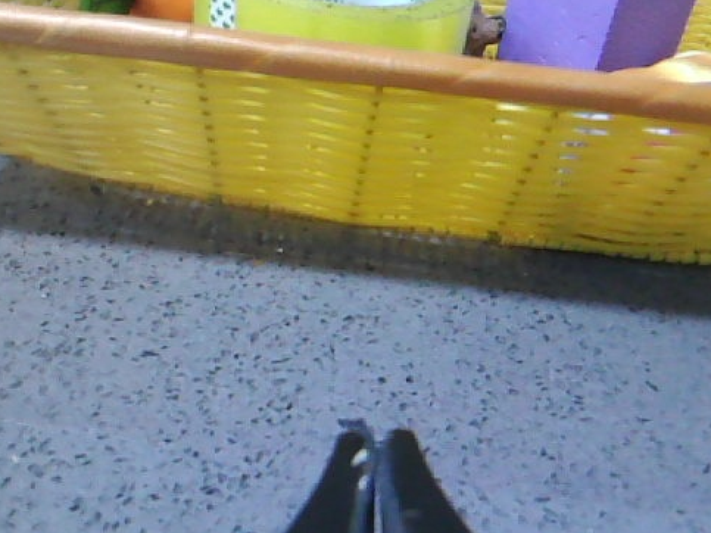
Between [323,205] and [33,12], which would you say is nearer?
[33,12]

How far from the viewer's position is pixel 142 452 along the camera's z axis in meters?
0.17

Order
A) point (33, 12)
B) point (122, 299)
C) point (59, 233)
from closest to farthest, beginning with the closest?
point (33, 12), point (122, 299), point (59, 233)

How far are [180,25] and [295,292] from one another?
0.08 metres

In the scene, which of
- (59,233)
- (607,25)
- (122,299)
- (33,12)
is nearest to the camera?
(33,12)

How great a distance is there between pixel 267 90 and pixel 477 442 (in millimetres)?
102

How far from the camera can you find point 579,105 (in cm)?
17.4

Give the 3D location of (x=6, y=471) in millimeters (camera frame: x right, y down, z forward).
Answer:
(-75, 44, 158)

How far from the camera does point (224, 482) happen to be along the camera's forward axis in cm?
16.2

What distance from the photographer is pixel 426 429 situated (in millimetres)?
181

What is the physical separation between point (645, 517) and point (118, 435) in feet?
0.41

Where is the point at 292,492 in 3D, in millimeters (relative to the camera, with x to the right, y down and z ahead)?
(-14, 51, 162)

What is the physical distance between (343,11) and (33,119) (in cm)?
10.7

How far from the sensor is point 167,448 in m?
0.17

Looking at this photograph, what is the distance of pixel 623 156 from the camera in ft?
0.63

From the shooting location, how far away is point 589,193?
0.21m

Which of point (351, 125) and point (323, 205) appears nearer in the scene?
point (351, 125)

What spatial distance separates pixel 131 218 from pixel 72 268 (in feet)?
0.10

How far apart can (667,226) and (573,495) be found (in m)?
0.10

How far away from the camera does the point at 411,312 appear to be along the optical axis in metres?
0.21

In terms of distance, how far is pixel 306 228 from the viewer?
243 mm

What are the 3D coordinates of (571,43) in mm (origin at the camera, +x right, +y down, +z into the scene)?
(98, -101, 327)

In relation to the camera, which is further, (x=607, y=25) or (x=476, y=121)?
(x=607, y=25)
